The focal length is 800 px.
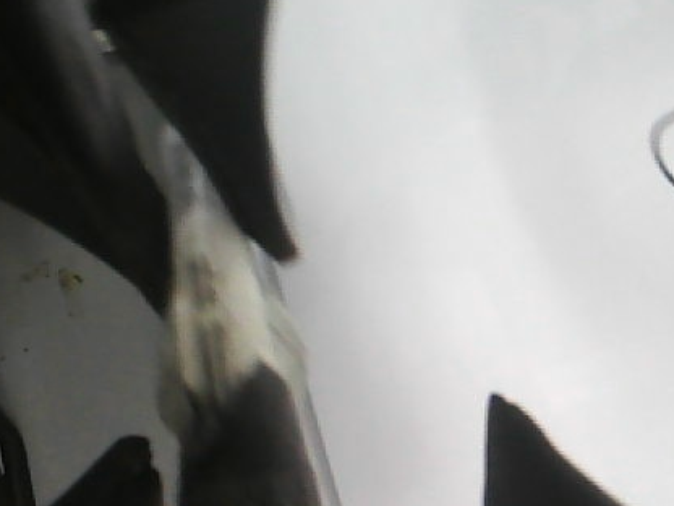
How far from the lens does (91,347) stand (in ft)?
3.423

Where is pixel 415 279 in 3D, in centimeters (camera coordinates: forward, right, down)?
(36.4, 3.6, 1.2)

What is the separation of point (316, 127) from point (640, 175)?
16.3cm

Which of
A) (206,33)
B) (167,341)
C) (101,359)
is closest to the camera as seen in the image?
(206,33)

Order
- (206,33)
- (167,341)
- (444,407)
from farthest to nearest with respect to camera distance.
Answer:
(444,407) → (167,341) → (206,33)

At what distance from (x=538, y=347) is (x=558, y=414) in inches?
1.07

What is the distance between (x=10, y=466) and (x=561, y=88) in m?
0.817

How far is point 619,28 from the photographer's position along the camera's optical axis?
32.2cm

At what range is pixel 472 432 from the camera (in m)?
0.345

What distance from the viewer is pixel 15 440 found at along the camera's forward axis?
3.189ft

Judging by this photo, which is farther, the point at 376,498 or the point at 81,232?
the point at 376,498

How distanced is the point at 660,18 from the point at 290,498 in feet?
0.877

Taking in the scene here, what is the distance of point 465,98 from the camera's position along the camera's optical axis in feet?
1.180

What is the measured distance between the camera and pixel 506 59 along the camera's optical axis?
0.350 meters

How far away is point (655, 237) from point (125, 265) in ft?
0.741

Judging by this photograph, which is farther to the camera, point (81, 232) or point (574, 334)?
point (574, 334)

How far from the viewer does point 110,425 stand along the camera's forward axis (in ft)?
3.350

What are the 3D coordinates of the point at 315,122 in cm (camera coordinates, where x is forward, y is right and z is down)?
(40.8, -1.1, -6.6)

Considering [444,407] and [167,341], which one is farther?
[444,407]

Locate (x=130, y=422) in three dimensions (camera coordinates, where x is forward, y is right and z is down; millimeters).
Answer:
(1026, -269, 220)

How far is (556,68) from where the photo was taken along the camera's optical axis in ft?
1.101

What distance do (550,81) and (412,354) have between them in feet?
0.432

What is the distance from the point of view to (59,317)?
104.9 centimetres
